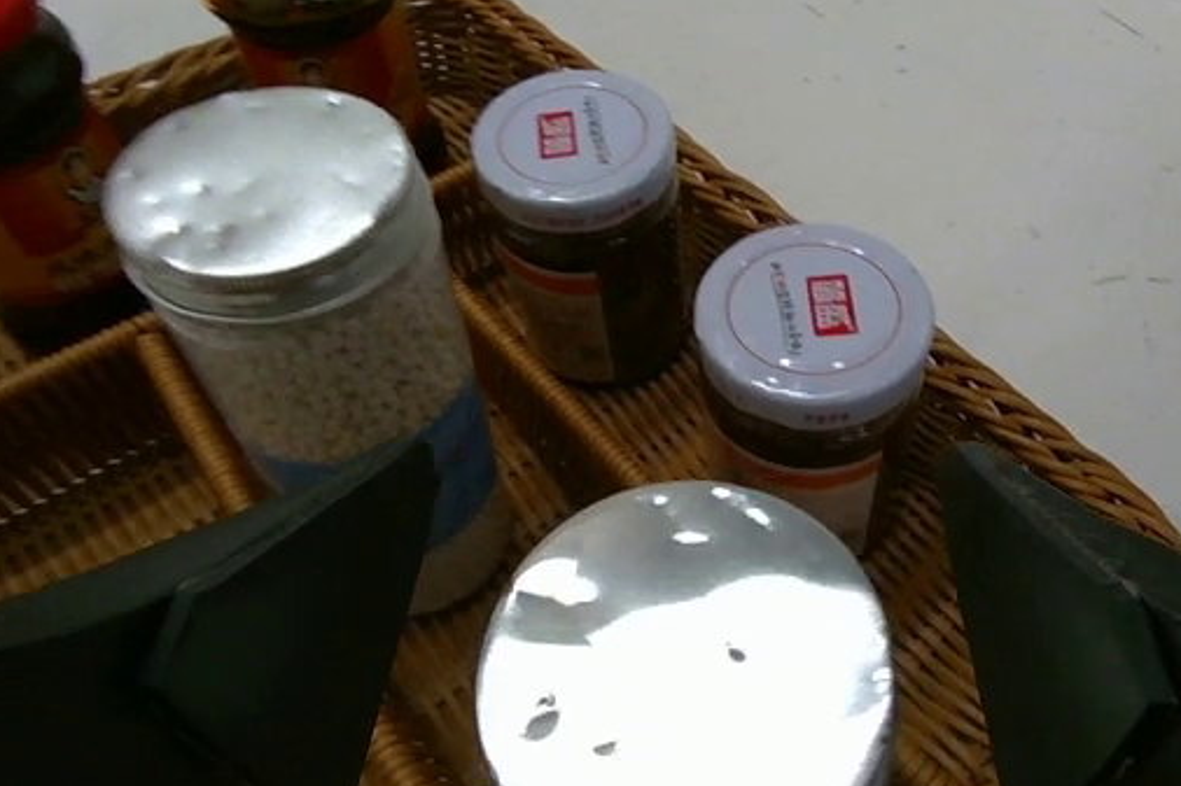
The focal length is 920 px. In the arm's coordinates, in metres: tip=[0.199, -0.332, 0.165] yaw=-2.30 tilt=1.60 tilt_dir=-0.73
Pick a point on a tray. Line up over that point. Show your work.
Tray: pixel (113, 455)
Where the gripper would land: (658, 756)
Gap right in the picture ≈ -0.182 m
Gap up in the picture ≈ 0.084 m
Picture right, in the arm's axes = (cos(yaw), sin(yaw)) = (cos(-2.30), sin(-2.30)) = (-0.666, -0.746)
Picture up, in the arm's axes = (-sin(yaw), cos(yaw)) = (0.746, -0.666)
Move = gap right × picture right + gap up × picture up = -0.182 × (-0.666, -0.746) + 0.084 × (0.746, -0.666) = (0.184, 0.080) m
New position = tip + move = (0.199, -0.332) + (0.184, 0.080) = (0.383, -0.252) m
Length of the move = √(0.184² + 0.080²) = 0.201 m
Already lined up (within 0.02 m)? 0.201 ≥ 0.02, so no
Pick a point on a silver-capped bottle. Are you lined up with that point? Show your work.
Silver-capped bottle: pixel (689, 670)
Where the gripper would land: (658, 756)
Gap right in the picture ≈ 0.002 m
Gap up in the picture ≈ -0.036 m (as if seen from straight overhead; perspective puts the point's pixel above the landing spot)
Picture right, in the arm's axes = (cos(yaw), sin(yaw)) = (cos(-2.30), sin(-2.30)) = (-0.666, -0.746)
Picture up, in the arm's axes = (-sin(yaw), cos(yaw)) = (0.746, -0.666)
Move = gap right × picture right + gap up × picture up = 0.002 × (-0.666, -0.746) + (-0.036) × (0.746, -0.666) = (-0.028, 0.022) m
New position = tip + move = (0.199, -0.332) + (-0.028, 0.022) = (0.171, -0.310) m
Length of the move = √((-0.028)² + 0.022²) = 0.036 m
Lined up (within 0.02 m)? 0.036 ≥ 0.02, so no
